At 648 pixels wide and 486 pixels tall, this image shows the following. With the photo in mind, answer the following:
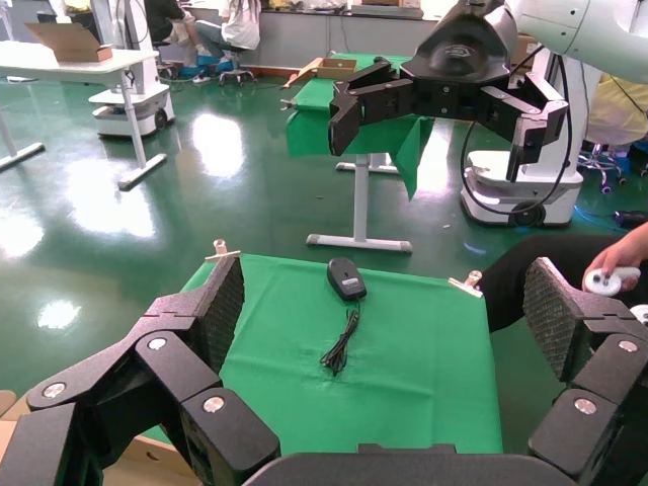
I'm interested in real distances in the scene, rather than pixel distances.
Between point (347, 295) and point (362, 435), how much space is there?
263mm

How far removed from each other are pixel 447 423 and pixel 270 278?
0.432 metres

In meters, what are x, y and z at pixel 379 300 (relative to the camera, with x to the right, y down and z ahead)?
(0.106, 0.109, 0.832)

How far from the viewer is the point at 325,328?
773mm

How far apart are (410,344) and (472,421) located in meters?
0.163

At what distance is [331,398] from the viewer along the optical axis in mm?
653

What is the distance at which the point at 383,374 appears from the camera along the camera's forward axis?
27.09 inches

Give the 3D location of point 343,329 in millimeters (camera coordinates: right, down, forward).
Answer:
(36, 152, 770)

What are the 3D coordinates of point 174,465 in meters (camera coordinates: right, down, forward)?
(-0.186, 0.278, 0.559)

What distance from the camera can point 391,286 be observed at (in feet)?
2.837

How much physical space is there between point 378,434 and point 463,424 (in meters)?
0.124

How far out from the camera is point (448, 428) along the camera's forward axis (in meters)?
0.606

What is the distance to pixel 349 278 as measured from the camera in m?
0.816

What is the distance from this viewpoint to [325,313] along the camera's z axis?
805 mm

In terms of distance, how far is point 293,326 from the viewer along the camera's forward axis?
77.6 centimetres

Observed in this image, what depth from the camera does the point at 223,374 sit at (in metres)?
0.692

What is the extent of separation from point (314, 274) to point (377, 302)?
144mm
